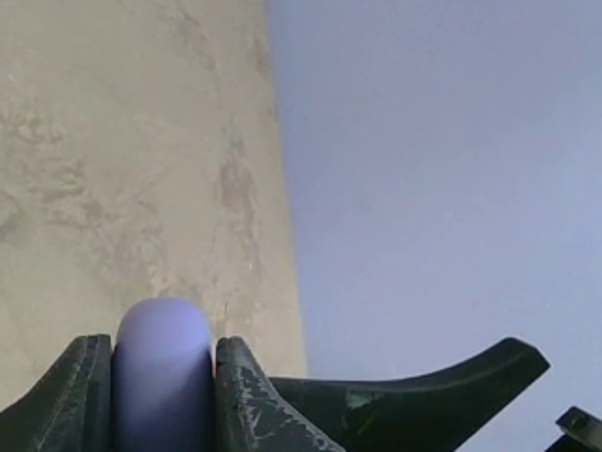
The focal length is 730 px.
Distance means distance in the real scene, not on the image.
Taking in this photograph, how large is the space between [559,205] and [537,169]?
0.04 metres

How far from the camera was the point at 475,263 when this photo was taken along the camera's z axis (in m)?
0.77

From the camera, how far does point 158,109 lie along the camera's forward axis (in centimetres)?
52.1

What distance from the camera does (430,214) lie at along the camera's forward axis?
78.0 centimetres

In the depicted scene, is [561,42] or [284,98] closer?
[561,42]

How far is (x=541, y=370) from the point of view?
10.50 inches

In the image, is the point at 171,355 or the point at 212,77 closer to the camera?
the point at 171,355

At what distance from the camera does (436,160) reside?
2.569ft

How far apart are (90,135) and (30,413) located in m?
0.35

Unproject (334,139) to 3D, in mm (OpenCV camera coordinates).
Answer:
(35, -94, 814)

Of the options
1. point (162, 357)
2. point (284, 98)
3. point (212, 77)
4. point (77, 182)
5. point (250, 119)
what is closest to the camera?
point (162, 357)

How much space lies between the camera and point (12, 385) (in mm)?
331

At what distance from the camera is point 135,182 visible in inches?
18.69

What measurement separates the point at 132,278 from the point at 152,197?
0.221 feet

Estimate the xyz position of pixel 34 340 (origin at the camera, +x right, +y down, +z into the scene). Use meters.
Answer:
(-0.133, 0.057, 0.352)

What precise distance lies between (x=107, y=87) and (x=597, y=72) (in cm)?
50.6

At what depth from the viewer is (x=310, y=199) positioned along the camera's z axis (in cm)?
81.5

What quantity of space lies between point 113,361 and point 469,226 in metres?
0.66

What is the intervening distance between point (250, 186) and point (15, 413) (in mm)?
594

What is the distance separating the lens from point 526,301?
29.55 inches

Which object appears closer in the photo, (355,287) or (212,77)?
(212,77)

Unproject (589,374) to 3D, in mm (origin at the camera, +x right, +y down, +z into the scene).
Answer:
(271, 141, 731)

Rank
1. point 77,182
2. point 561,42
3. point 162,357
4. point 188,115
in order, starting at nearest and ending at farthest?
point 162,357 → point 77,182 → point 188,115 → point 561,42
